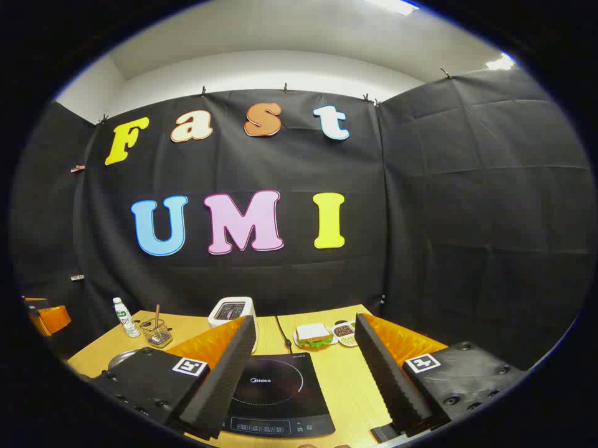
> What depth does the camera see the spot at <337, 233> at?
Roughly 1016 mm from the viewpoint.
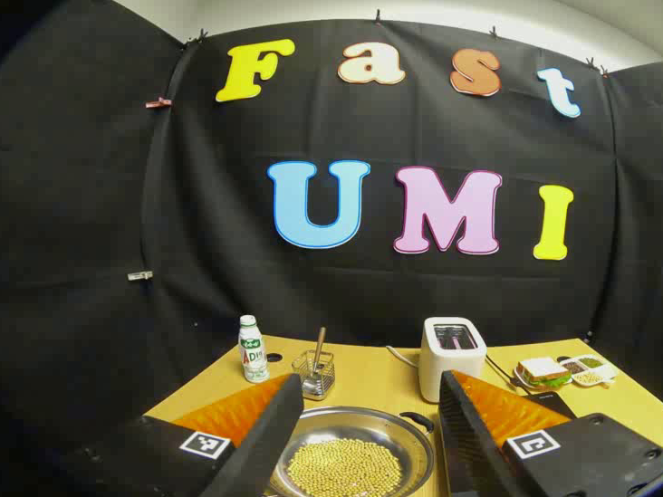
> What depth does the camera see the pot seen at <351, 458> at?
Roughly 370 mm from the viewpoint.
